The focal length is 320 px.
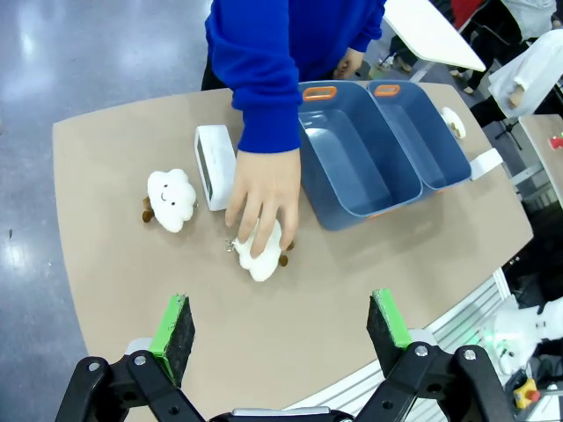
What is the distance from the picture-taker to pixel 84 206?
0.450 m

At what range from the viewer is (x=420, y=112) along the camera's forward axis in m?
0.732

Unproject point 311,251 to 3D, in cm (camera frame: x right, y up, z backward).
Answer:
(5.3, -6.2, -54.6)

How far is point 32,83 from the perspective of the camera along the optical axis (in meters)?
1.360

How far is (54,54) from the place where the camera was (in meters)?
1.475

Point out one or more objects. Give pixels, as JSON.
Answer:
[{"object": "plush", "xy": [264, 257]}]

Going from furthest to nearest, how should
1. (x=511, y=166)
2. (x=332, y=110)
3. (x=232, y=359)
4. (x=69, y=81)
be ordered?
1. (x=511, y=166)
2. (x=69, y=81)
3. (x=332, y=110)
4. (x=232, y=359)

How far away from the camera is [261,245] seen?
16.57 inches

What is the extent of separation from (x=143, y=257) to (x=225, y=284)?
13.4 centimetres

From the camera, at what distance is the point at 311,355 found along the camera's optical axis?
0.476 meters

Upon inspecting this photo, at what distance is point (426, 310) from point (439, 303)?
0.043 meters

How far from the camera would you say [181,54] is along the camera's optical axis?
1774 millimetres

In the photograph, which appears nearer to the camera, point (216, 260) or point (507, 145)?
point (216, 260)

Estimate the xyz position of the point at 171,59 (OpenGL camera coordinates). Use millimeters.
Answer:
(-682, 969, -1732)

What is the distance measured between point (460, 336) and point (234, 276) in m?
0.679

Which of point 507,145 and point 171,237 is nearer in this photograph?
point 171,237

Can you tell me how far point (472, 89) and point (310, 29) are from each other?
2916 millimetres

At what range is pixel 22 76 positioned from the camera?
1348 millimetres
